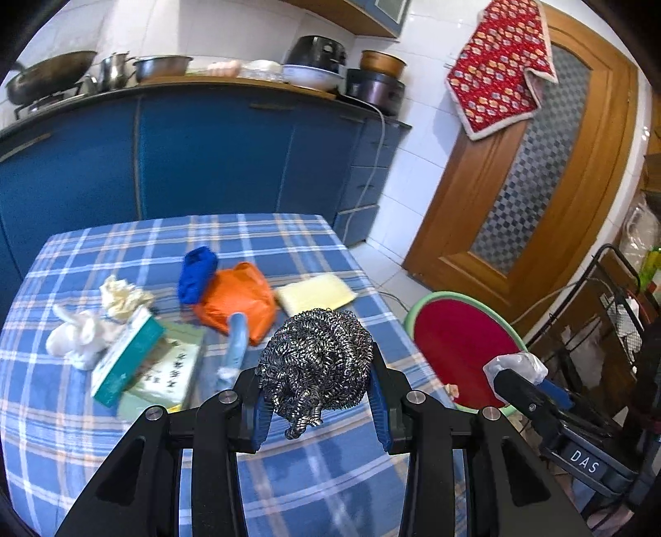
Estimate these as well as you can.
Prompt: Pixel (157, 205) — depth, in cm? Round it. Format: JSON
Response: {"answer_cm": 51}

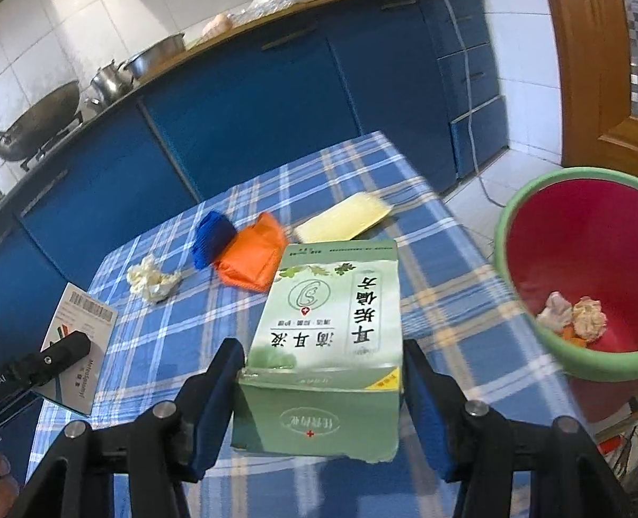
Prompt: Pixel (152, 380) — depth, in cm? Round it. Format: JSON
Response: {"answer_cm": 27}

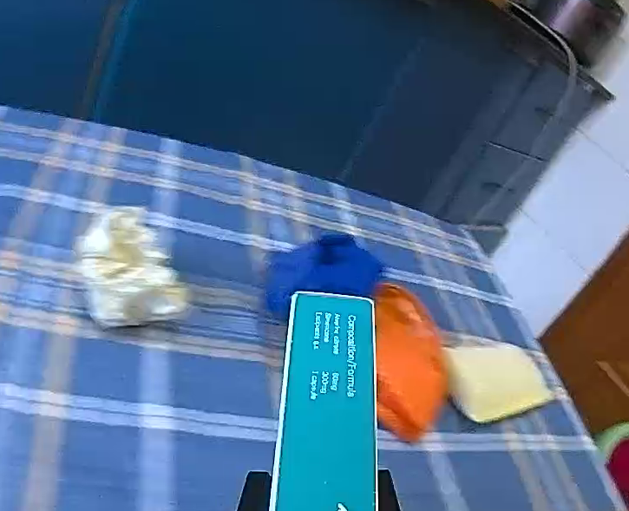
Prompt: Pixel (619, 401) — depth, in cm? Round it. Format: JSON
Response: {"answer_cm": 123}

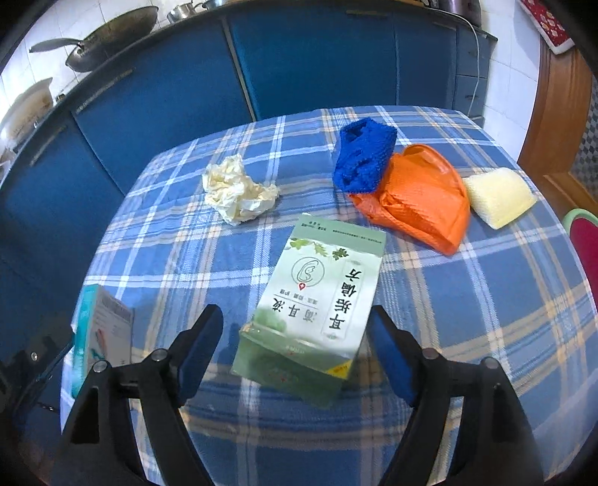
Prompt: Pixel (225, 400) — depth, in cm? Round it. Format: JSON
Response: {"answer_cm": 11}

